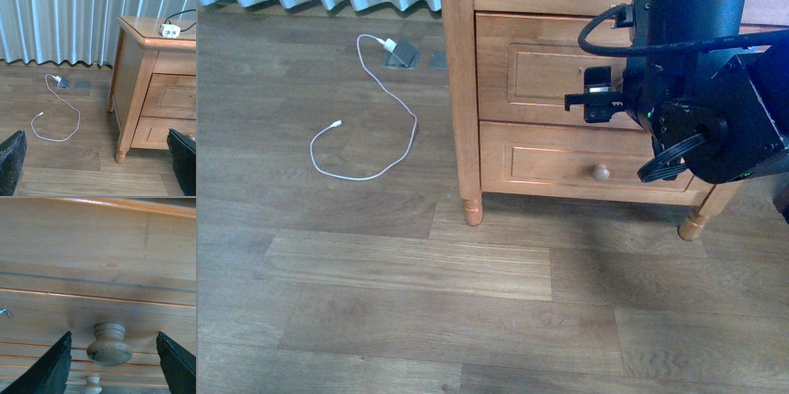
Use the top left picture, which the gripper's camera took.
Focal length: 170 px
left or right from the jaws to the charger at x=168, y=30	Right.
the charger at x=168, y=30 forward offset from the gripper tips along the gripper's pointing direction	36.8 cm.
